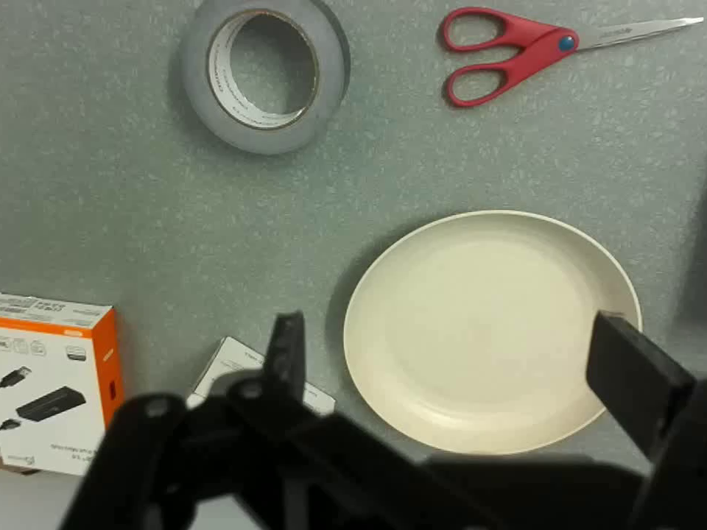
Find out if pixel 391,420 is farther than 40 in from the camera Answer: Nope
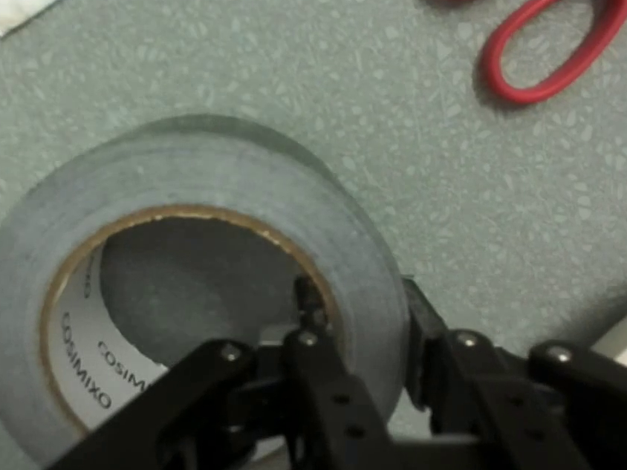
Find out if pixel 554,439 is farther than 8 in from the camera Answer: Nope
